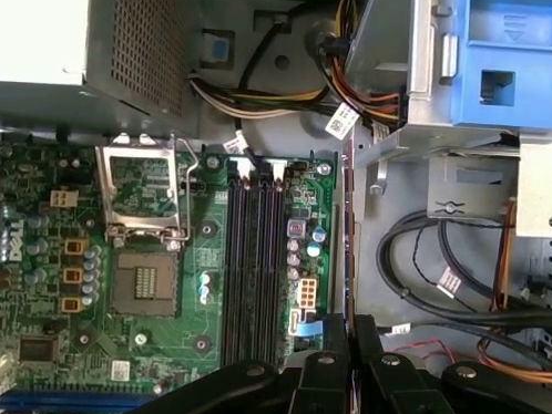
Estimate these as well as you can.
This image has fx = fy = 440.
How much jaw opening does the processor socket require (centimeters)?
Answer:
Approx. 4.0 centimeters
distance from camera to the processor socket (centimeters)?
Answer:
Approx. 28.2 centimeters
